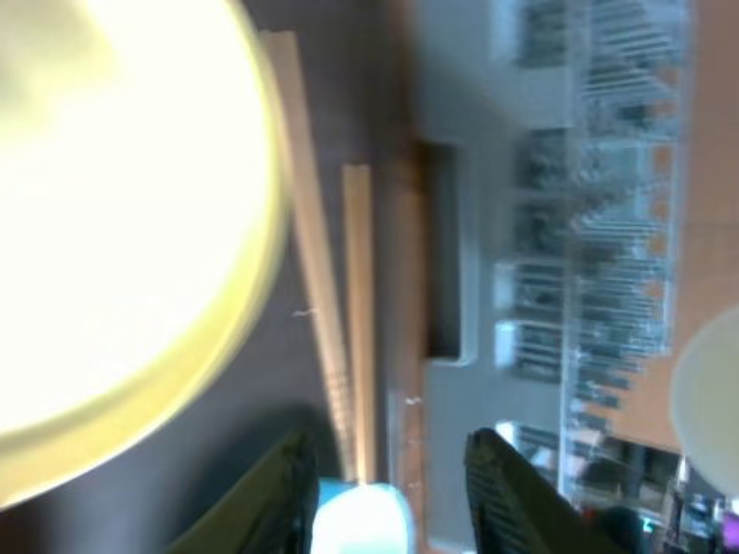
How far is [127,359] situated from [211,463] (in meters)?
0.066

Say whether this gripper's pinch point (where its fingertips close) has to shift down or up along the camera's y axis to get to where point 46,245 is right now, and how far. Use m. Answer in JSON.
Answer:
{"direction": "up", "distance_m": 0.044}

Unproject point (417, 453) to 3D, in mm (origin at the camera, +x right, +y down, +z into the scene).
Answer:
(35, 128, 363)

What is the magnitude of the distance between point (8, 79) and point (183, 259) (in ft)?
0.252

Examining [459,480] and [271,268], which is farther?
[459,480]

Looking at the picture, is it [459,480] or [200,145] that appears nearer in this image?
[200,145]

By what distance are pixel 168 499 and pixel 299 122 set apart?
174mm

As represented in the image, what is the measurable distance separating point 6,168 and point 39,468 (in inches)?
3.51

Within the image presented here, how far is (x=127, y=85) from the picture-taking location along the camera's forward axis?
0.564 feet

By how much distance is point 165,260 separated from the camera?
0.622 feet

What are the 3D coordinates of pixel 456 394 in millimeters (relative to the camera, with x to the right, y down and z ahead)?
(60, 82, 345)

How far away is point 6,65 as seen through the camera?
0.482 feet

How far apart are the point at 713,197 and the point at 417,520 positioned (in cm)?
70.4

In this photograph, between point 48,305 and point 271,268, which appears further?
point 271,268

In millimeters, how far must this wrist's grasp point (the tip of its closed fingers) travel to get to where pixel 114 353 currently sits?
124

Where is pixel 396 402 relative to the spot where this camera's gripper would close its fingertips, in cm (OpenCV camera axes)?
(1.6, 5.0, 23.8)

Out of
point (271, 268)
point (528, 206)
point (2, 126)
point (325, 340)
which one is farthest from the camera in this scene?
point (528, 206)

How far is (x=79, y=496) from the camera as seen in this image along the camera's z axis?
17.6 cm

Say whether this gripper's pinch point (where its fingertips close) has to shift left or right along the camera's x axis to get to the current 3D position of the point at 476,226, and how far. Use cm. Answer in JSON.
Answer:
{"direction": "right", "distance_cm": 6.5}

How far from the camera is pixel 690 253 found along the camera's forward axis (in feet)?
2.602

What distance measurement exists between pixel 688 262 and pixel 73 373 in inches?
34.90

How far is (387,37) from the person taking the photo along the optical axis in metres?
0.286

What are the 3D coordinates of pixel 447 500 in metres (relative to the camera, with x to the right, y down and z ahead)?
(0.058, 0.167, 0.368)

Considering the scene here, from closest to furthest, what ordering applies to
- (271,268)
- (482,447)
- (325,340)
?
(482,447) → (271,268) → (325,340)

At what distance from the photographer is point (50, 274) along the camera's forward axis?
0.527ft

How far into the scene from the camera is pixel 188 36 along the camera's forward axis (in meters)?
0.176

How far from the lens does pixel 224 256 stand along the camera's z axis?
7.91 inches
